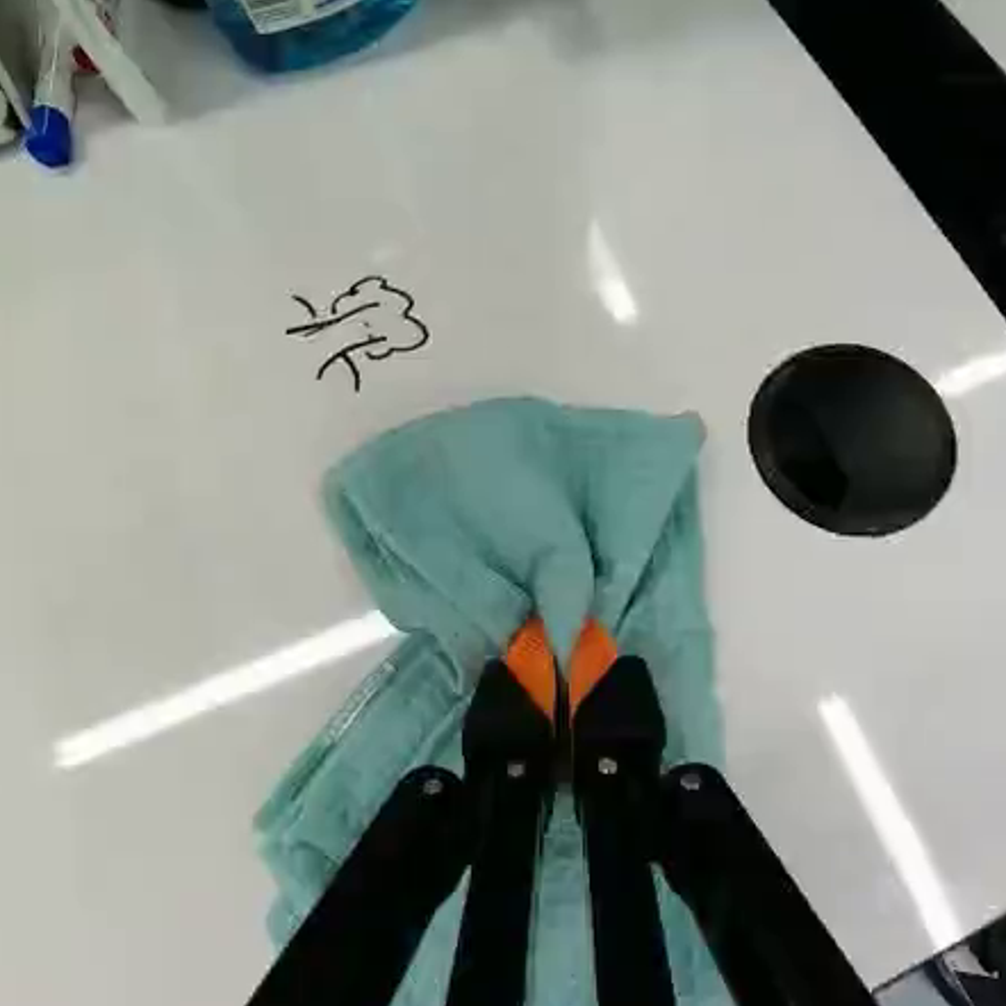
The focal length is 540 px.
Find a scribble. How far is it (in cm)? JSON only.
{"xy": [363, 331], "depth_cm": 25.3}
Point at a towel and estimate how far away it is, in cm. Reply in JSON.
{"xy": [501, 501], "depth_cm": 19.9}
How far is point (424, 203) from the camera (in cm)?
26.9
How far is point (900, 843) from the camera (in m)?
0.199
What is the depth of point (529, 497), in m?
0.200
